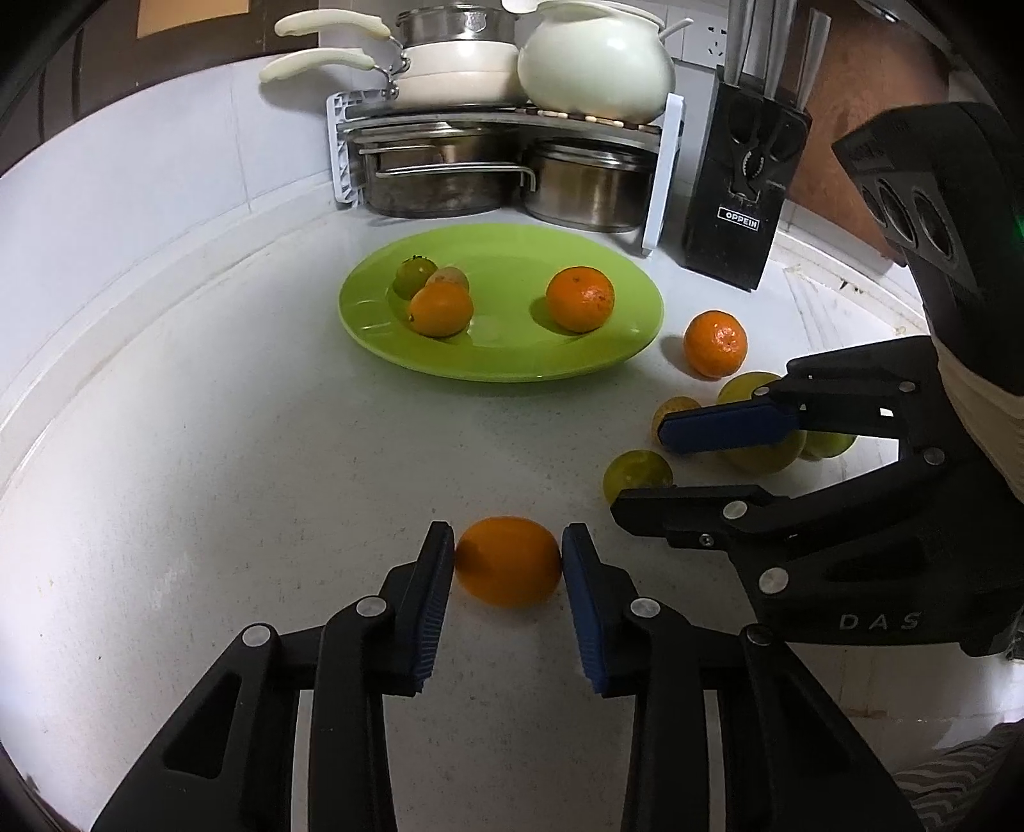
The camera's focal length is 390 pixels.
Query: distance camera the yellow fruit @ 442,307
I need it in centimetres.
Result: Approx. 20.7cm
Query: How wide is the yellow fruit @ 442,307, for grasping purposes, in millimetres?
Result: Approx. 37mm
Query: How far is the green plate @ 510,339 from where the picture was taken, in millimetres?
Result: Approx. 226mm
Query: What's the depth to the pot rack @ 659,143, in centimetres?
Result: Approx. 24.7cm
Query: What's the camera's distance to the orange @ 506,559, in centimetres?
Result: Approx. 11.6cm
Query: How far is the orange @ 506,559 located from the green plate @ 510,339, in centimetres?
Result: Approx. 14.5cm
